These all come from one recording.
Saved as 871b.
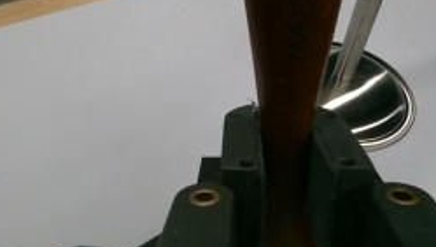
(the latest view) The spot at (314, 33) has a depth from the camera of seventy millimetres.
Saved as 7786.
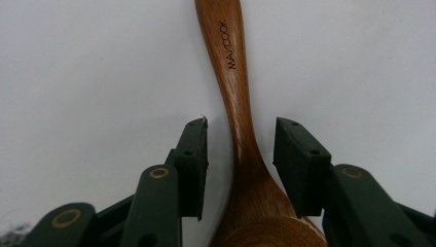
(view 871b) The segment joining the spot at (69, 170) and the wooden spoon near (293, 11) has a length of two hundred sixty-five millimetres.
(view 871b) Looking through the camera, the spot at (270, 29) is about seventy-one millimetres away.
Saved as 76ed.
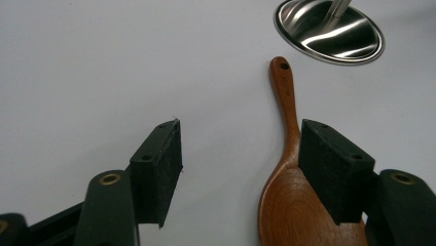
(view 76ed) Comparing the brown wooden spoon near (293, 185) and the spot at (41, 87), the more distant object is the spot at (41, 87).
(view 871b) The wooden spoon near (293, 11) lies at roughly sixty-seven millimetres from the camera.
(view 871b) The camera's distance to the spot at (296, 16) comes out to sixty-eight millimetres.
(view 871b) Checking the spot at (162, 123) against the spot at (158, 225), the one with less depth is the spot at (158, 225).
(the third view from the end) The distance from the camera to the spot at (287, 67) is seventy-six millimetres.
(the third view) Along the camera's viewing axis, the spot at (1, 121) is one hundred eighty-eight millimetres out.
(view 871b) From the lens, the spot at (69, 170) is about two hundred ninety-four millimetres away.
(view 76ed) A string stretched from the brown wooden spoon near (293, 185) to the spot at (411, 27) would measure three hundred twenty-two millimetres.
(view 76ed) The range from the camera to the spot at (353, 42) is two hundred seventy-eight millimetres.
